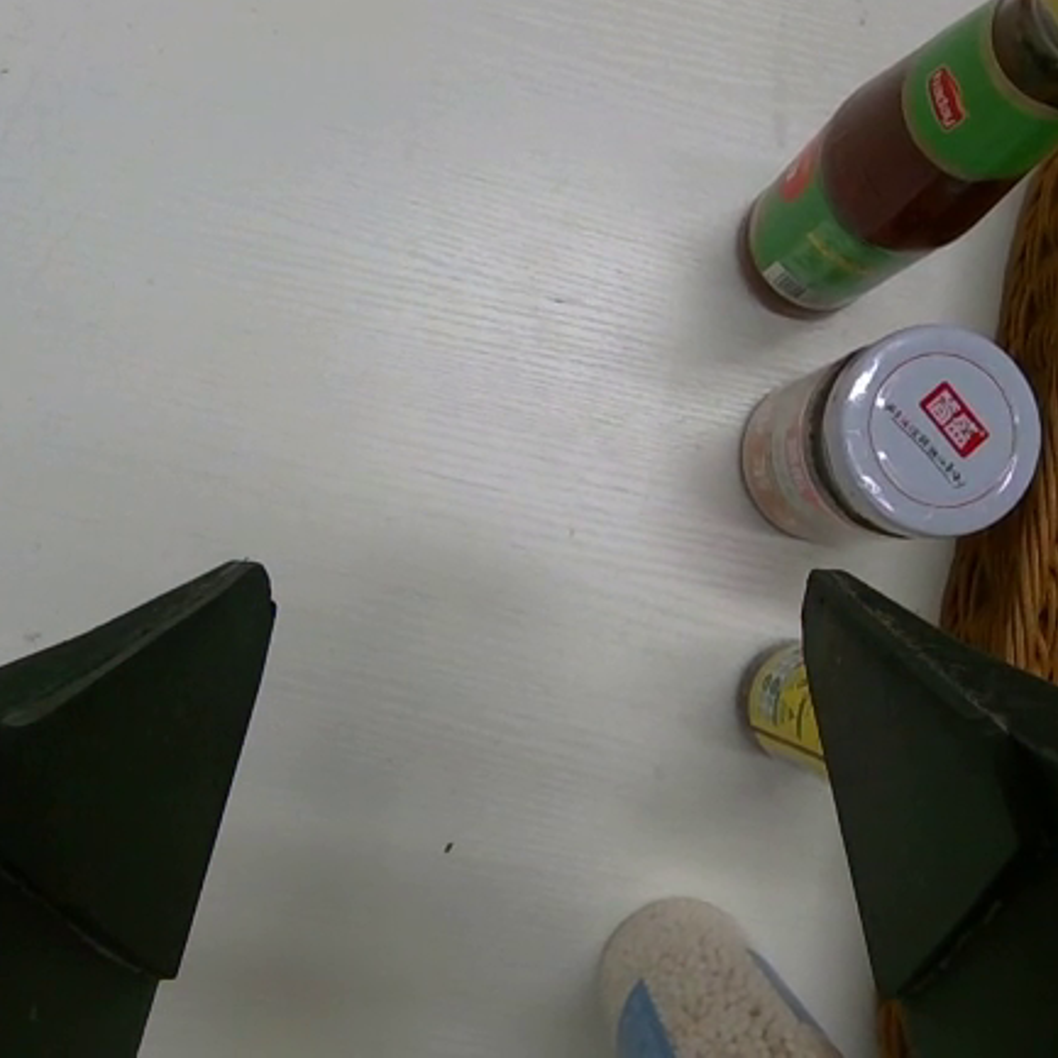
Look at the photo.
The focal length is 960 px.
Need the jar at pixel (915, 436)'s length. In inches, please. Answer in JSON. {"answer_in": 3.9}
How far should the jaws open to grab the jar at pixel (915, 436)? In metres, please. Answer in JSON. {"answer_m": 0.056}
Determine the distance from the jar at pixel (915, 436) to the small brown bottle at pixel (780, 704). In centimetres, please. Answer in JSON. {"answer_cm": 10.0}
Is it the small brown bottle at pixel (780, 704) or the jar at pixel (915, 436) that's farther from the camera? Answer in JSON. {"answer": "small brown bottle"}
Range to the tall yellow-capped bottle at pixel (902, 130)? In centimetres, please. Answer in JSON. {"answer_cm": 24.7}
